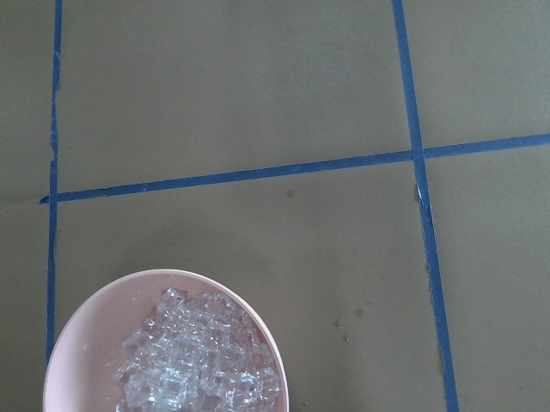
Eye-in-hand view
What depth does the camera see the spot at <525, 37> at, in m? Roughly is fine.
about 0.39 m
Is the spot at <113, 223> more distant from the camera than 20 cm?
yes
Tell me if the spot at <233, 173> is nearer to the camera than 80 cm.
yes
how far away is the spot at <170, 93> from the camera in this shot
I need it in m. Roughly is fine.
about 0.45 m
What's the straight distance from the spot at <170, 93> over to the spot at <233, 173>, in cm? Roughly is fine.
about 12 cm
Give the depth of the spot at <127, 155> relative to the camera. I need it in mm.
about 450 mm
